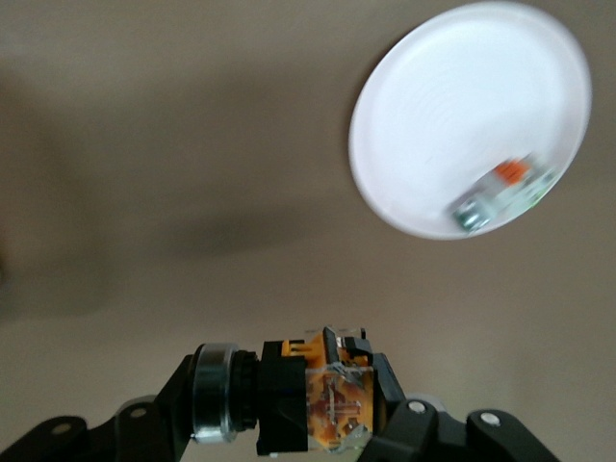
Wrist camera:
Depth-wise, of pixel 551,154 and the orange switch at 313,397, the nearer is the orange switch at 313,397.
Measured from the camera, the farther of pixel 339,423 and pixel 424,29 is pixel 424,29.
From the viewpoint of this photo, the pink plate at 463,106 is 300 mm away.
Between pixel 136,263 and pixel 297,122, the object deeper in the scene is pixel 136,263.
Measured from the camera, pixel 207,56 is 290 mm away.
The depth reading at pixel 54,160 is 332 mm.
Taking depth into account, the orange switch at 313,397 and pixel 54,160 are 331 mm apart.
